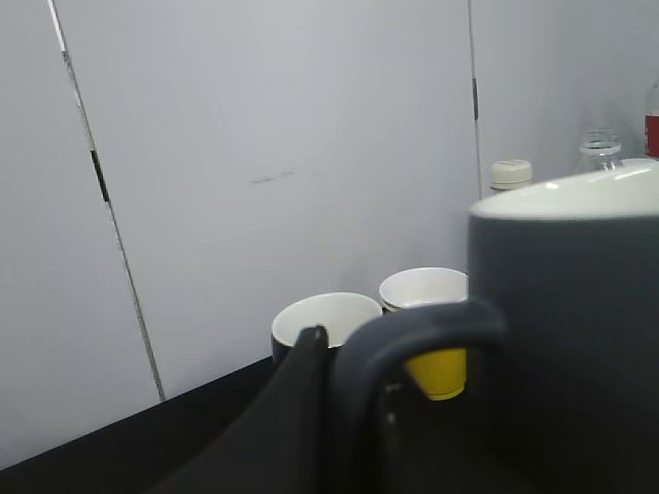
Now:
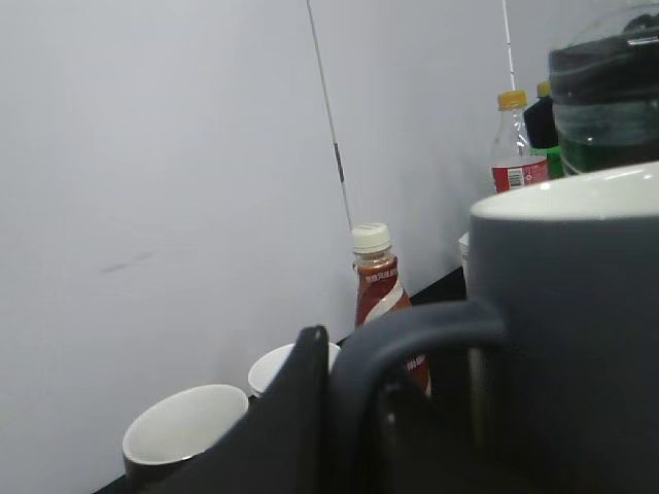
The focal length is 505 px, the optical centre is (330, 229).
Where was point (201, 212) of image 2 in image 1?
[340, 137]
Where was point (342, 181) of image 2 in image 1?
[476, 119]
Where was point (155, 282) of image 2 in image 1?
[296, 198]
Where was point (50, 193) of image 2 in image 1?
[217, 107]
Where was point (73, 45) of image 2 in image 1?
out of view
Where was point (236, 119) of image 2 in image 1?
[381, 48]
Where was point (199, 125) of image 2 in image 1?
[347, 51]
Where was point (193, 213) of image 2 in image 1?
[333, 137]
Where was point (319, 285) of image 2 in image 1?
[441, 221]
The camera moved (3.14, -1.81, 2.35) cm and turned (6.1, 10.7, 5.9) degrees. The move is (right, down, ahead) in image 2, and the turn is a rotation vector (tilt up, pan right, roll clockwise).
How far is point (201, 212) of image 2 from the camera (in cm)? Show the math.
In image 1: (340, 137)
Lens distortion: small
With the camera's turn undone = (340, 137) rotated by (-6.1, -10.7, -5.9) degrees = (239, 195)
Parallax in x = 239 - 201 = 38 px
Pixels from centre = 239 - 330 = -91 px
Depth = (focal length * move right - pixels from centre * move ahead) / parallax = (505 * 3.14 - (-91) * 2.35) / 38 = (1585.7 - (-213.85)) / 38 = 1799.55 / 38 = 47.4 cm
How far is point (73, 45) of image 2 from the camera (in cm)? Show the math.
In image 1: out of view, so can't triangulate
Depth by eye: about 41.0 cm
